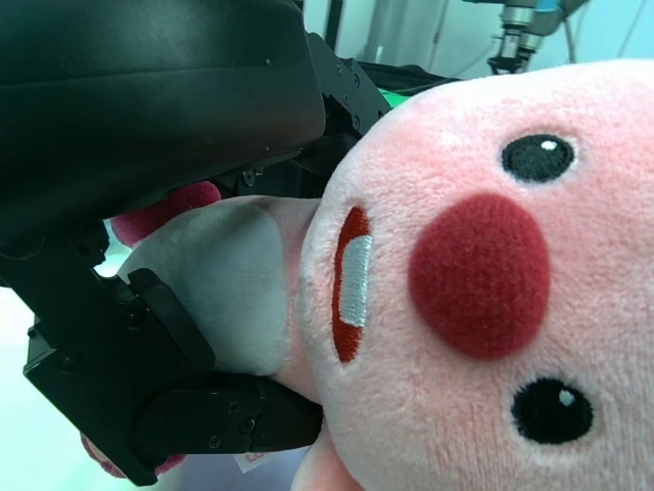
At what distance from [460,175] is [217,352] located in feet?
0.205

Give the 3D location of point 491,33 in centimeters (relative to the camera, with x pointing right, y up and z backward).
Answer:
(64.2, 86.1, -162.8)

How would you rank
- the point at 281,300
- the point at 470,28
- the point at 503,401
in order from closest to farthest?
1. the point at 503,401
2. the point at 281,300
3. the point at 470,28

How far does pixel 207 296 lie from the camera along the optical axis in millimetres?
88

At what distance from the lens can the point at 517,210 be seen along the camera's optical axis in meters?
0.062

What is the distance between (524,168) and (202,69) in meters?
0.055

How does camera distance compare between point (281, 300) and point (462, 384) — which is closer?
point (462, 384)

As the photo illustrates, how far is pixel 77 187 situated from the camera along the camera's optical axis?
0.060 metres

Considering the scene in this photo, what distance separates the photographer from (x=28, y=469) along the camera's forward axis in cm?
17.4

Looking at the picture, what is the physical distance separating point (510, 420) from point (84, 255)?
0.247ft

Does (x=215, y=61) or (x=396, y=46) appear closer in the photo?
(x=215, y=61)

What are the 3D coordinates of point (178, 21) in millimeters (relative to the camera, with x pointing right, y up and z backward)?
(-24, 35, -63)

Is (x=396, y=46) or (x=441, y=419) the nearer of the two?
(x=441, y=419)

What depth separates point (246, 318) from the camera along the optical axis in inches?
3.48

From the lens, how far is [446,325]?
2.48 inches

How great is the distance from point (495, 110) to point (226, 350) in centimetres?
7.2

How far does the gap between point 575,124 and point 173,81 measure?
64 mm

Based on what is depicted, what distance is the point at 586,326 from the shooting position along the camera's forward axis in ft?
0.185

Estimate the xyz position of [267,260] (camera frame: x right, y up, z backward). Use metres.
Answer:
(-0.014, -0.003, -0.089)

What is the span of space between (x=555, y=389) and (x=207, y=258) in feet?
0.228

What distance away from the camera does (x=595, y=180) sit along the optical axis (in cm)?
5.9

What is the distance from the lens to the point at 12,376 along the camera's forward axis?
0.212 metres

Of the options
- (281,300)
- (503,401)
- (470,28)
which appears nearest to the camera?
(503,401)
